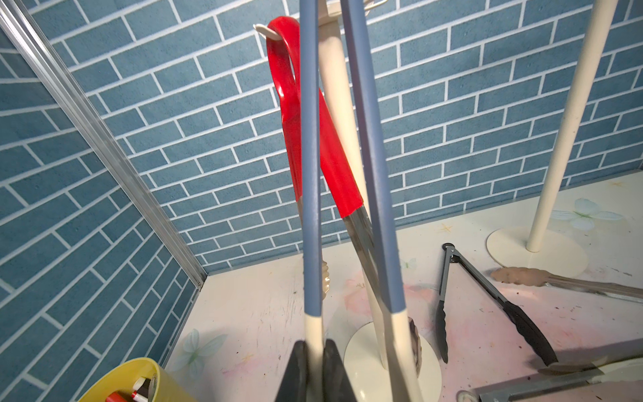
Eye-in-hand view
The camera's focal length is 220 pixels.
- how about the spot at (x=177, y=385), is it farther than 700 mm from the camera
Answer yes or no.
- No
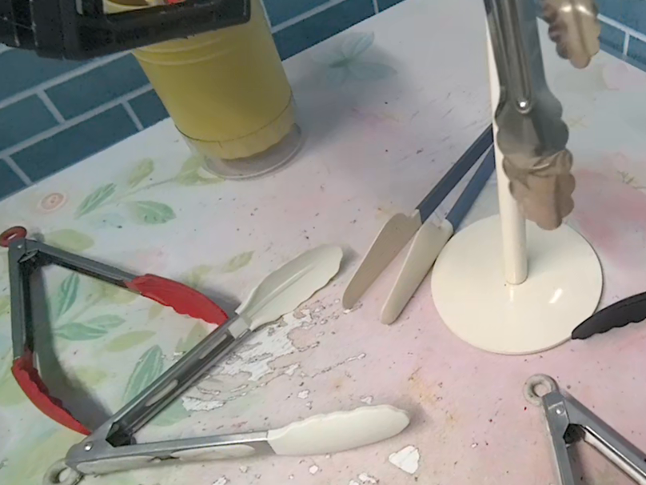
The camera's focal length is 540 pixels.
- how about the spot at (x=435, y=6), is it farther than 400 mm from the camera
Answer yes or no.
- Yes
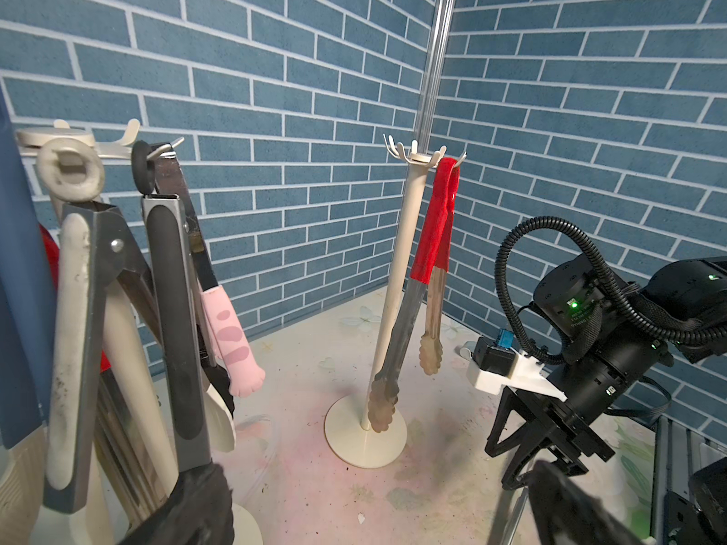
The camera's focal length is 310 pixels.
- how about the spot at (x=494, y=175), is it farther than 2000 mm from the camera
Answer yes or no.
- No
